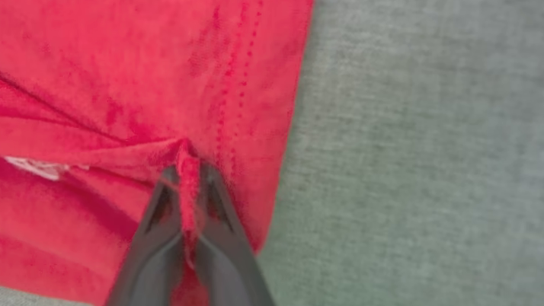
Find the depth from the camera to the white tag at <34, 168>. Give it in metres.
0.102
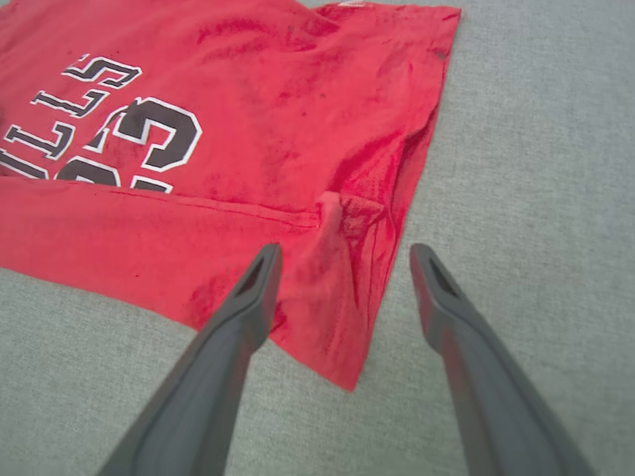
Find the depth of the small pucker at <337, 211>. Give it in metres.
0.160
